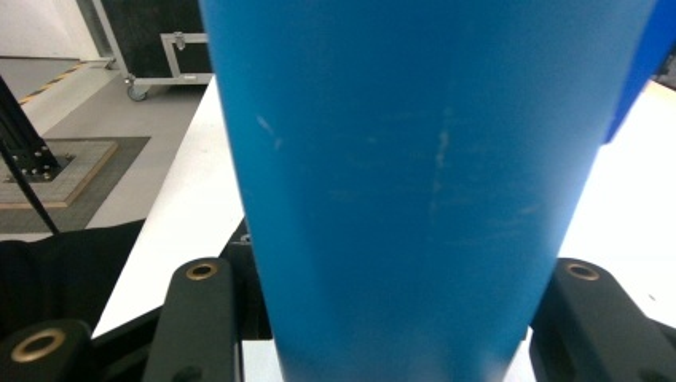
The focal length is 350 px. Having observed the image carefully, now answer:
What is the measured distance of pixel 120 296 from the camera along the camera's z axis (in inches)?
7.46

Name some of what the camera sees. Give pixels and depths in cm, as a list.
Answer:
- blue bottle (399,159): 4.0 cm

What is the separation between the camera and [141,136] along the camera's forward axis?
1.64 meters

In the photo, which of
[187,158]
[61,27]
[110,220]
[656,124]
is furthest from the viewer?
[61,27]

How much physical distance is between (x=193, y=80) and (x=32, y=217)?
3.344 feet

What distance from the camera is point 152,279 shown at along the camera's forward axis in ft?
0.65

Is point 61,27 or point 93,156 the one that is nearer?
point 93,156

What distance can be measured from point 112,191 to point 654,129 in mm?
1521

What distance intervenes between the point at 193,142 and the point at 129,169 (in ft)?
4.38

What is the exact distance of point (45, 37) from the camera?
2507 mm

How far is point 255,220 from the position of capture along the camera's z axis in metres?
0.05

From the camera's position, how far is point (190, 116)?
1787 mm

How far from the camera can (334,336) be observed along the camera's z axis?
5.9 cm

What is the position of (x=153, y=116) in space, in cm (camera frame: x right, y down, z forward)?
(-95.7, -38.4, 179.9)

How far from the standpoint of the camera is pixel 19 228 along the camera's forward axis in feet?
3.92

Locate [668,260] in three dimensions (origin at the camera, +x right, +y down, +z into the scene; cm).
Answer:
(19.8, 4.2, 20.6)

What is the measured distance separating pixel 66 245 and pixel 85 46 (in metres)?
2.90
